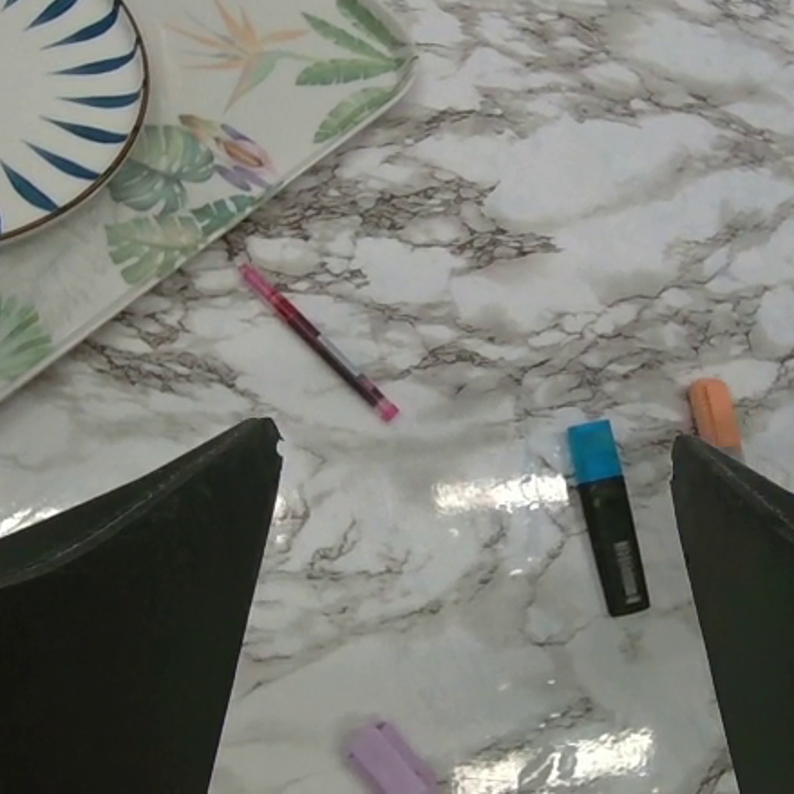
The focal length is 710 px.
Question: If the leaf-patterned tray at column 275, row 60 were pushed to the right in the image, would it end up nearer the photo's centre?
Answer: yes

Question: Which side edge of the image is the blue-striped plate at column 31, row 62 close to, right or left?
Answer: left

Question: Would rotating the camera to the right push the leaf-patterned tray at column 275, row 60 further from the centre of view?
Answer: yes

